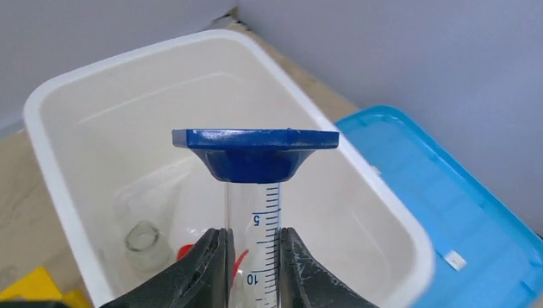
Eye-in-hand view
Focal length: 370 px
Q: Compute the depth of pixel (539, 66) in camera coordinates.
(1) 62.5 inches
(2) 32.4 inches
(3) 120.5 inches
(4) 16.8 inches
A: (4) 16.8 inches
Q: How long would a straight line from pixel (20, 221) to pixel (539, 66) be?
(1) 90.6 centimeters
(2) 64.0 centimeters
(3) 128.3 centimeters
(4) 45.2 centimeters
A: (2) 64.0 centimeters
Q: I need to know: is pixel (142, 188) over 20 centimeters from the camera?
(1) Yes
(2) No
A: (1) Yes
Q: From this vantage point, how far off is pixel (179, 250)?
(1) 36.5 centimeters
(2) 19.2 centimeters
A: (1) 36.5 centimeters
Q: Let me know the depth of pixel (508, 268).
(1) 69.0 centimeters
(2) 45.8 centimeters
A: (2) 45.8 centimeters
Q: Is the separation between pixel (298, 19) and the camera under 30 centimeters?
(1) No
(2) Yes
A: (1) No
